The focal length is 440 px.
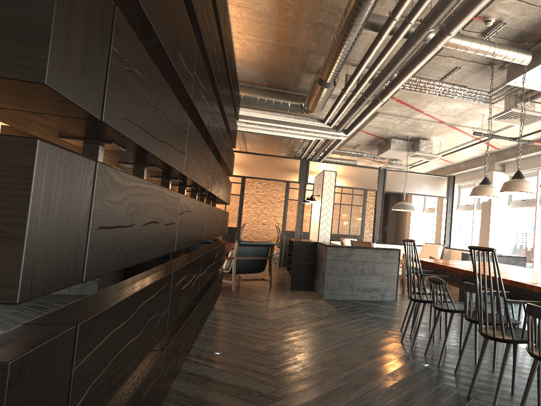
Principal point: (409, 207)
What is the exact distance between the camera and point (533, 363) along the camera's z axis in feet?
8.43

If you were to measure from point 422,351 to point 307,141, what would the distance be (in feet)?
24.6

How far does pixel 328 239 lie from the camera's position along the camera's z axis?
25.8 feet

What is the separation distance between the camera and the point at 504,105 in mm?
5959

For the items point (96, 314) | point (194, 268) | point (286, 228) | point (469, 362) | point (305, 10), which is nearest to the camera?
point (96, 314)

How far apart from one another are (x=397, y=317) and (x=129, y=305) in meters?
4.39

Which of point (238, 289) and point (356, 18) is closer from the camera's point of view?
point (356, 18)

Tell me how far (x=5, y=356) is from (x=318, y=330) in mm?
3996

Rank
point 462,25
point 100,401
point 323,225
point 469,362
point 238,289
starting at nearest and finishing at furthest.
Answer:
point 100,401 < point 462,25 < point 469,362 < point 238,289 < point 323,225

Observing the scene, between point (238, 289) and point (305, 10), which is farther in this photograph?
point (238, 289)

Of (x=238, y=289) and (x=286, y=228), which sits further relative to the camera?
(x=286, y=228)

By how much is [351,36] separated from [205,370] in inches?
116

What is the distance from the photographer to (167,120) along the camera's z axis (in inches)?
68.3

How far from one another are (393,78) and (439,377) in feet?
10.8

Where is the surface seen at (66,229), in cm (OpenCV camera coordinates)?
(-72, 5, 92)

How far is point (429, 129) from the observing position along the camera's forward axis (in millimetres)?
8391

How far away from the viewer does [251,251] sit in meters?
7.22

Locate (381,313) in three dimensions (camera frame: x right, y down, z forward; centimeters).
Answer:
(-37, 141, 588)

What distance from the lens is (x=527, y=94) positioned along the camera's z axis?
220 inches

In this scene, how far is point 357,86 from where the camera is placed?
5117mm

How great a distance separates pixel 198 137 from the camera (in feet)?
8.45

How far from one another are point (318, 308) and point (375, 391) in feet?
10.0

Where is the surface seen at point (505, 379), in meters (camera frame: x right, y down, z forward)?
(0.75, 1.35, 3.44)
